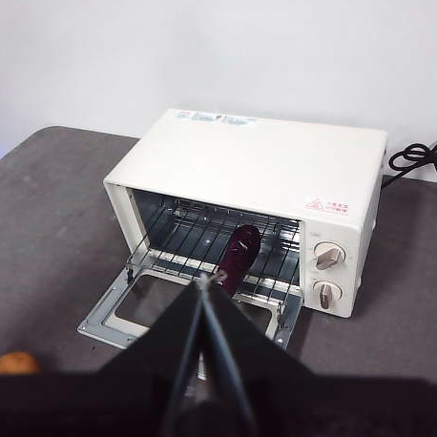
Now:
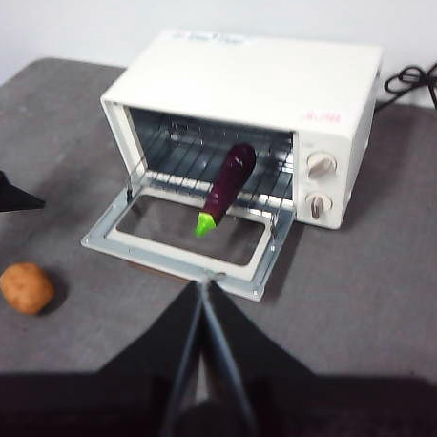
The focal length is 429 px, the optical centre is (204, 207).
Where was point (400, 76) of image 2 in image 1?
[404, 153]
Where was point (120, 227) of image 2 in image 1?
[120, 311]
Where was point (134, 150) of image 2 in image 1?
[135, 227]
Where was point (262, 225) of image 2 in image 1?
[269, 312]
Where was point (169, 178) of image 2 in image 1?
[172, 258]
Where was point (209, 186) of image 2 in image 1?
[213, 268]
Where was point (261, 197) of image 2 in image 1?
[268, 280]
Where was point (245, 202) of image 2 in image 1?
[251, 286]
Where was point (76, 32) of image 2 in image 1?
[83, 104]
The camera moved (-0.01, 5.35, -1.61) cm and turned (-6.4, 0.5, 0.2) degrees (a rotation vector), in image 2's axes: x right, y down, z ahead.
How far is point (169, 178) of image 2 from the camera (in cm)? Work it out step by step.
In image 1: (172, 258)
Lens distortion: small
With the camera's turn undone = (172, 258) rotated by (6.4, -0.5, -0.2) degrees = (169, 210)
Parallax in y = 210 - 178 = 32 px
Pixels from centre = 210 - 207 = 3 px
Depth = (focal length * move down - pixels from centre * move ahead) / parallax = (429 * 5.35 - 3 * (-1.61)) / 32 = (2295.15 - (-4.83)) / 32 = 2299.98 / 32 = 71.9 cm
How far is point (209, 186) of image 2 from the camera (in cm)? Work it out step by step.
In image 1: (213, 268)
Lens distortion: small
With the camera's turn undone = (213, 268) rotated by (6.4, -0.5, -0.2) degrees = (209, 220)
Parallax in y = 220 - 186 = 34 px
Pixels from centre = 220 - 207 = 13 px
Depth = (focal length * move down - pixels from centre * move ahead) / parallax = (429 * 5.35 - 13 * (-1.61)) / 34 = (2295.15 - (-20.93)) / 34 = 2316.08 / 34 = 68.1 cm
